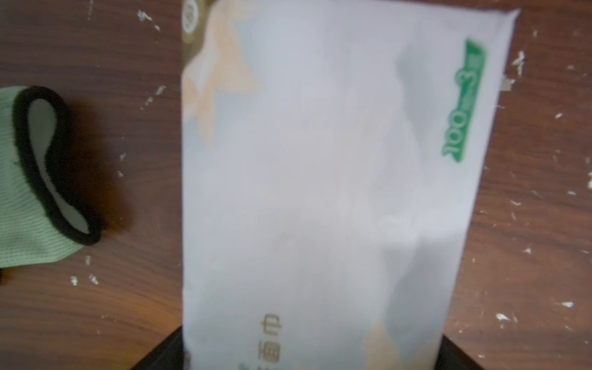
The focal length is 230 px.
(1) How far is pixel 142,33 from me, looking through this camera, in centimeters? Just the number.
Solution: 11.4
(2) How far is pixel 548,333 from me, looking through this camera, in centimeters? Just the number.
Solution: 12.7
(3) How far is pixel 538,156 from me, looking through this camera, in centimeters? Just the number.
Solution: 11.5
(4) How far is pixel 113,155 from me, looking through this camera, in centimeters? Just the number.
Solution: 12.1
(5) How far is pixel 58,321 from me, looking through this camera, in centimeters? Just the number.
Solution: 13.4
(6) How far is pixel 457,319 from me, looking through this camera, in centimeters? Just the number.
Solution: 12.7
